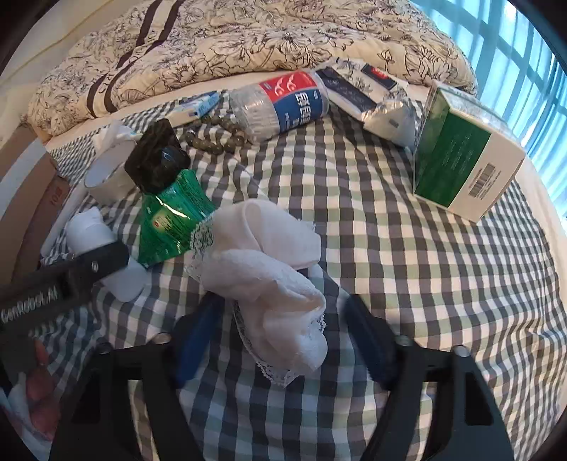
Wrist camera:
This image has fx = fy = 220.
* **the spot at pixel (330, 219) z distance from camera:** 5.7 inches.
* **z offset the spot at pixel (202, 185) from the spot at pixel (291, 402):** 3.3 inches.
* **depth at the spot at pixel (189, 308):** 4.8 inches.
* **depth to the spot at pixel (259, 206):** 4.0 inches.
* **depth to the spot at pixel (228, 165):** 7.2 inches.
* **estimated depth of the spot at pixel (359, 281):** 4.8 inches.
